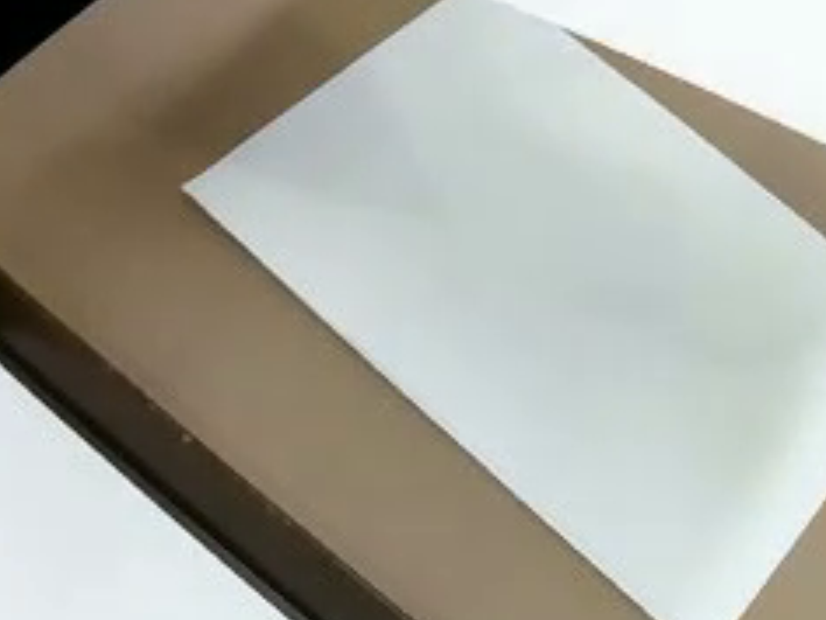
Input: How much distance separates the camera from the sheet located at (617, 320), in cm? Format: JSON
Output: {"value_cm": 55.8}
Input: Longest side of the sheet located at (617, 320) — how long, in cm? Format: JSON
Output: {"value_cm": 29.6}
